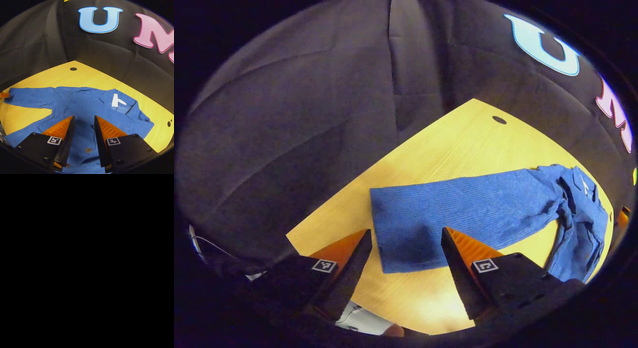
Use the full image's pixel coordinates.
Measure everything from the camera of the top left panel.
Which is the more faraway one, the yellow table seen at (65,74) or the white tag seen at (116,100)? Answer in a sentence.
Between the yellow table seen at (65,74) and the white tag seen at (116,100), the one lying at greater depth is the yellow table.

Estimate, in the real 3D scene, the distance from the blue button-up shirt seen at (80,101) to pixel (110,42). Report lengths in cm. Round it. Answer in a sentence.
The segment joining the blue button-up shirt seen at (80,101) and pixel (110,42) has a length of 44 cm.

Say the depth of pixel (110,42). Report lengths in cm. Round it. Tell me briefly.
The distance from the camera to pixel (110,42) is 40 cm.

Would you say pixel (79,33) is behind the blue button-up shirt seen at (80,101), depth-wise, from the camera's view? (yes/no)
Yes.

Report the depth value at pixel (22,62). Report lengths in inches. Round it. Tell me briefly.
The z-distance from the camera to pixel (22,62) is 23 in.

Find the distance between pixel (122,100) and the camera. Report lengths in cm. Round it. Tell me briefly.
Along the camera's viewing axis, pixel (122,100) is 37 cm out.

